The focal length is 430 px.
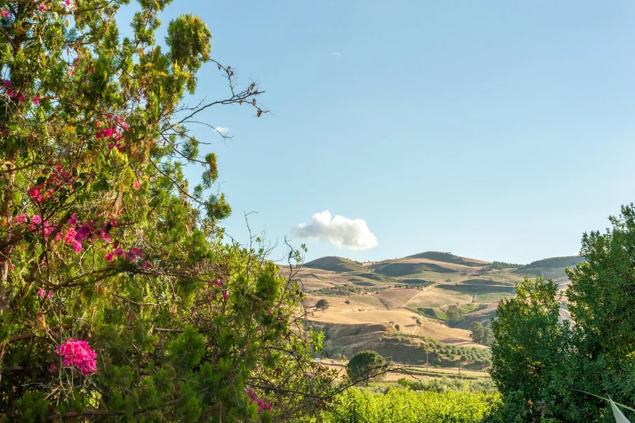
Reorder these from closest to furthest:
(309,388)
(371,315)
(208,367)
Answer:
(208,367) < (309,388) < (371,315)

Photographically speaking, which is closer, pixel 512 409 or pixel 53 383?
pixel 53 383

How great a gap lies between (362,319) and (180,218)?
2698 inches

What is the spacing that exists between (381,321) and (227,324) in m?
66.6

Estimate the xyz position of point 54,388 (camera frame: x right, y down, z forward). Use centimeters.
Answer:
(-183, 123, 299)

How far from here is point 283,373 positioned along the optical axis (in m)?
4.91

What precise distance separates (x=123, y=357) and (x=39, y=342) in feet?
2.51

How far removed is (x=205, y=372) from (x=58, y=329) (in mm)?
1237

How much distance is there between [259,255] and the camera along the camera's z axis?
429 cm

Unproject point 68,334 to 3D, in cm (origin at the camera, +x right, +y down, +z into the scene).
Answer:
(-185, 91, 320)

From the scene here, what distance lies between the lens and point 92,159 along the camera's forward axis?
3.07 meters

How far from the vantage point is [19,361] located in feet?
10.8

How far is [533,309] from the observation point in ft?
22.5

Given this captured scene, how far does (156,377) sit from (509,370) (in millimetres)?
5487

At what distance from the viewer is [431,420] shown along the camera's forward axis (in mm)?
7809

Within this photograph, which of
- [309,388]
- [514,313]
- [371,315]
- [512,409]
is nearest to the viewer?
[309,388]

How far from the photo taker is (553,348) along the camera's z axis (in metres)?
5.97

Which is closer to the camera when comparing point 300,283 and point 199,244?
point 199,244

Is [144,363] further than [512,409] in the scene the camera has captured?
No

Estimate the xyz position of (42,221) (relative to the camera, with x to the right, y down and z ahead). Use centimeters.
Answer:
(-183, 6, 286)

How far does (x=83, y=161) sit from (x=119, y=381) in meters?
1.56

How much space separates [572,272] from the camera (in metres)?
7.79

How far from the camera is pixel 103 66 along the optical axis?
2.74 meters
